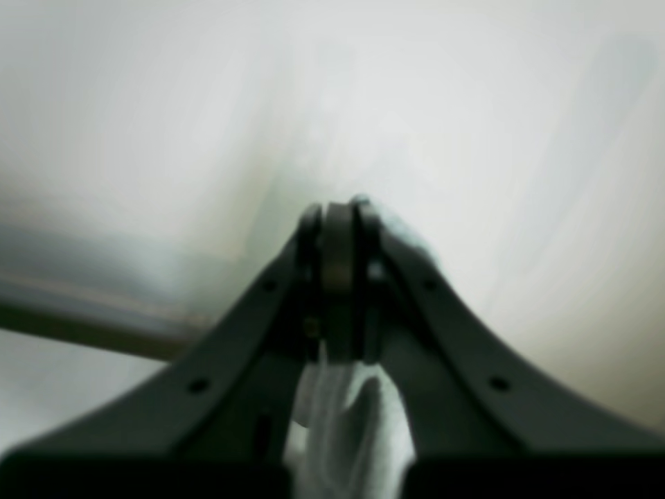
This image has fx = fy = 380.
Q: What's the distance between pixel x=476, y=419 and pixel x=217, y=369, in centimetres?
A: 4.2 centimetres
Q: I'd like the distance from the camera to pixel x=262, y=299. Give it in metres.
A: 0.082 metres
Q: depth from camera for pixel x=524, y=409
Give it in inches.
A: 2.1 inches
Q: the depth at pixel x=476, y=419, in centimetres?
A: 5.6 centimetres
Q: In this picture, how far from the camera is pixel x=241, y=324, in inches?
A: 2.9 inches
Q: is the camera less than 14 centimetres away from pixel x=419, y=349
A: yes
